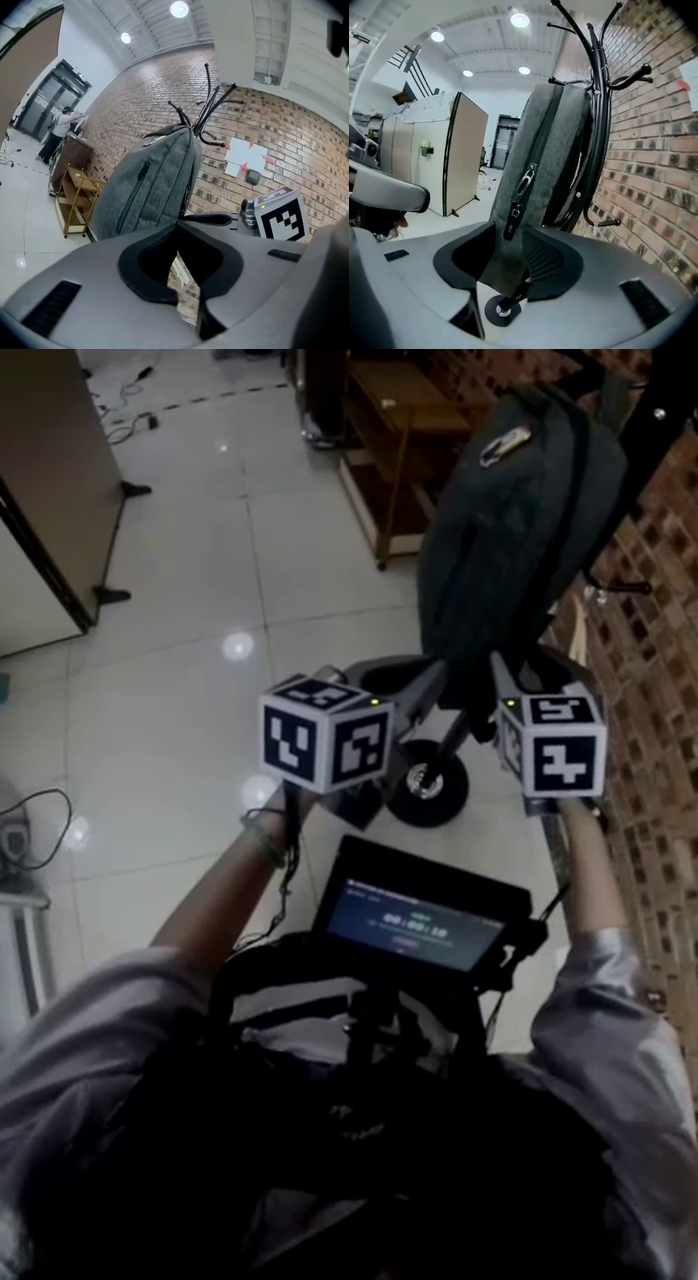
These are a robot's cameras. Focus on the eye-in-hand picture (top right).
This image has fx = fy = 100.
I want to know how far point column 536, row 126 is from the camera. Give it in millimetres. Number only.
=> 111
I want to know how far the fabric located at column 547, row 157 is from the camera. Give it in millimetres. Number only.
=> 105
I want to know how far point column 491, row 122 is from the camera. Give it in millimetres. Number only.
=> 4436
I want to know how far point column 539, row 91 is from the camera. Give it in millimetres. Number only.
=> 125
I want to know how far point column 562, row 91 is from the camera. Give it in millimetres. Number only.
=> 130
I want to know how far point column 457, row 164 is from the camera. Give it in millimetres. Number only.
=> 1278
